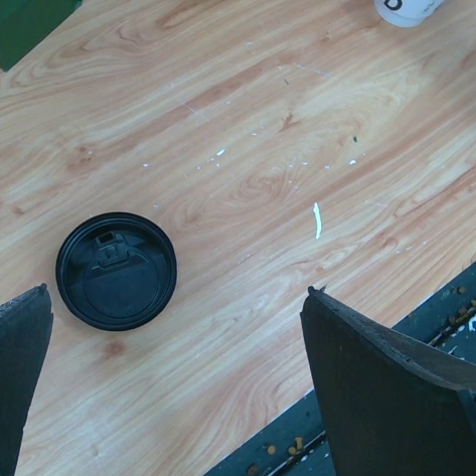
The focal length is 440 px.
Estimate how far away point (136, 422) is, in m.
0.330
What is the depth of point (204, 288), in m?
0.363
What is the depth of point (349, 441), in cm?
10.8
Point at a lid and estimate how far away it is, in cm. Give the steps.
Pixel: (115, 270)
Endpoints: (55, 271), (176, 271)
Apparent size = 176 - 55 = 121 px
Physical size ~ 9.2 cm
Depth = focal length * physical size / apparent size = 440 * 9.2 / 121 = 33.5 cm
